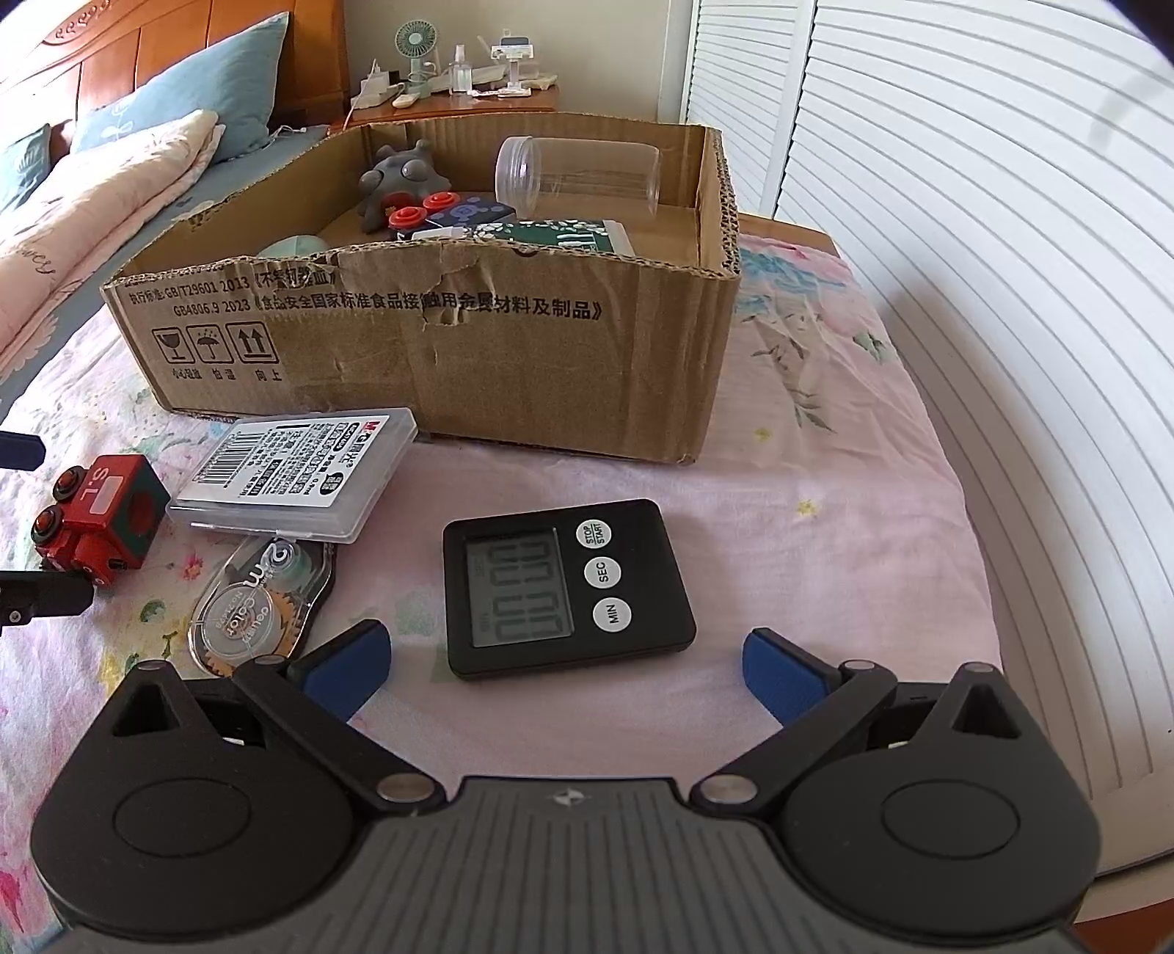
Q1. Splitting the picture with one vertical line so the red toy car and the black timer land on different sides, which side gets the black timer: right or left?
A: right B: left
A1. A

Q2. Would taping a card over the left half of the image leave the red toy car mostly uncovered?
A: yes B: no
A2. B

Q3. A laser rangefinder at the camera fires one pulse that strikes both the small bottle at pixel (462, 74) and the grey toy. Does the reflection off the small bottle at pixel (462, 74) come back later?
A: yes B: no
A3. A

